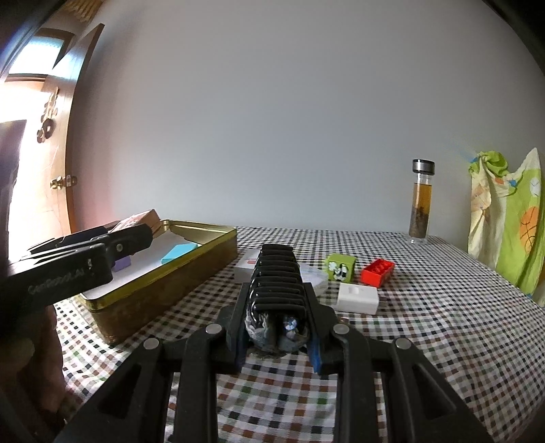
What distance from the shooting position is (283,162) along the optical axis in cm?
55.1

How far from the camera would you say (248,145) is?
553mm

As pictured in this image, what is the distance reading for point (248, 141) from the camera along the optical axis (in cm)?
55.0

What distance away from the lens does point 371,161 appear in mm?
510

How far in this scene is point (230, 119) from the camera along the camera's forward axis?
21.25 inches

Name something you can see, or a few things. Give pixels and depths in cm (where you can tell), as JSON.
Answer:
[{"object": "checked worktop", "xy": [426, 324], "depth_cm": 17.4}, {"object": "white charger plug", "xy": [358, 298], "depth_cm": 21.0}, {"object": "small white box", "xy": [246, 266], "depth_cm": 27.9}, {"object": "red toy brick", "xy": [377, 272], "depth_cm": 27.5}, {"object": "black ribbed hair clip", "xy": [274, 283], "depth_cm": 9.8}, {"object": "light blue block", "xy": [179, 254]}]

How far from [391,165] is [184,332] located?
0.606 m

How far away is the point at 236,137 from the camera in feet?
1.809

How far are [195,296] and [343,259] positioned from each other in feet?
0.691

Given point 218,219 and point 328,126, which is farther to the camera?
point 218,219

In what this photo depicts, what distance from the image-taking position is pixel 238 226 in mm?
618

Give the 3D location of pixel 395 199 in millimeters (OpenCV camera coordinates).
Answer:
(347, -99, 525)

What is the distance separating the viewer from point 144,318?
17.9cm

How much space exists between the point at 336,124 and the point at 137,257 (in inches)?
22.65

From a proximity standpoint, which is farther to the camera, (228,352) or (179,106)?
(179,106)

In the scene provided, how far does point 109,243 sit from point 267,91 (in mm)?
587

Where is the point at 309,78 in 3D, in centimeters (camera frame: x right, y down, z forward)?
(9.9, -44.6, 47.3)

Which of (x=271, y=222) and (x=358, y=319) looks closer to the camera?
(x=358, y=319)
